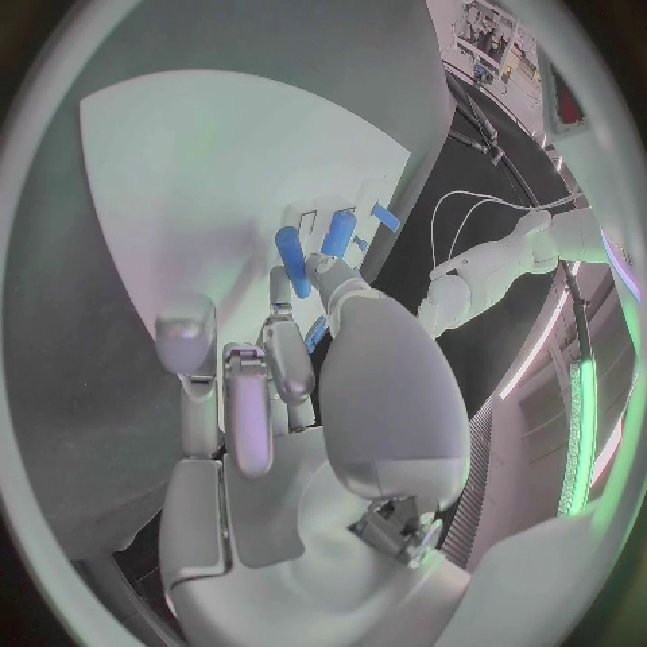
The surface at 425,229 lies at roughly 0.62 m from the camera.
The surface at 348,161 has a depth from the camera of 0.14 m.
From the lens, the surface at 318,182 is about 0.13 m away.
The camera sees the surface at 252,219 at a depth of 0.10 m.
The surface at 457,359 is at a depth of 0.85 m.
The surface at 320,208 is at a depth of 0.13 m.
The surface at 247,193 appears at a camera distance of 0.09 m.
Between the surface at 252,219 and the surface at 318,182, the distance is 0.06 m.
